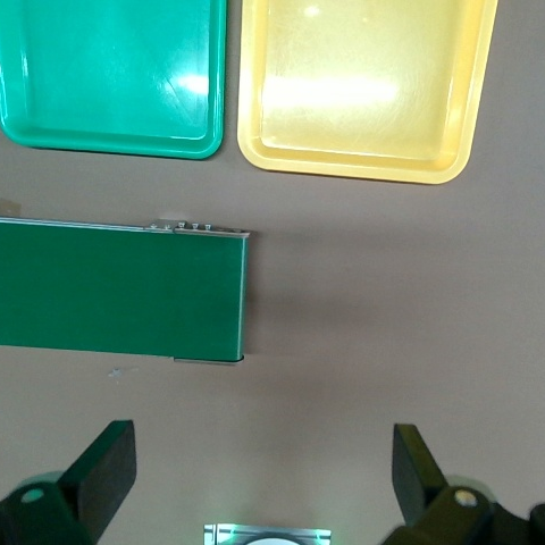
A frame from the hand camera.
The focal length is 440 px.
Operator: Is the strip of image to the left of the yellow tray at (x=360, y=87) wider than the strip to its right?
Robot: Yes
Operator: Which side, right or left, should the arm veer to avoid clipping the yellow tray at (x=360, y=87)?
Robot: Left
